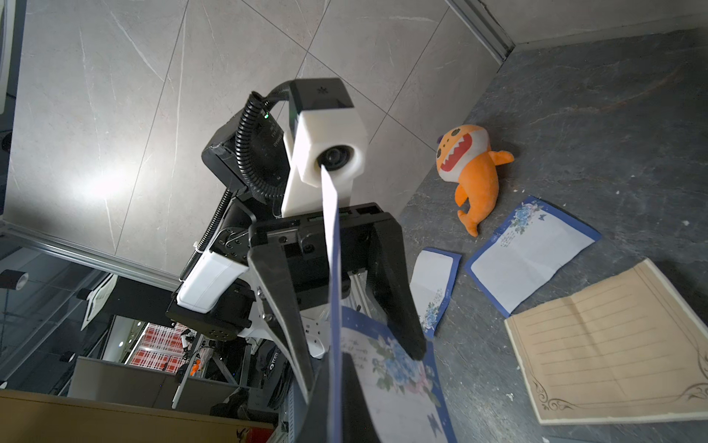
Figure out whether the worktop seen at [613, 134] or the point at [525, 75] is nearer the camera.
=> Closer: the worktop seen at [613, 134]
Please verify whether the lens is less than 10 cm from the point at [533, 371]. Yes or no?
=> no
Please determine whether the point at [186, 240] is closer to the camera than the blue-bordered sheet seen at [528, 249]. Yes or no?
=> no
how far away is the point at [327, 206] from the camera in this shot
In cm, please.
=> 12.6 cm or so.
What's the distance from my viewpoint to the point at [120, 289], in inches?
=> About 30.0 in from the camera.
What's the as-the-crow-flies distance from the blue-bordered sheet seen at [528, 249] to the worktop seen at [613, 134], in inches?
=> roughly 7.7 in
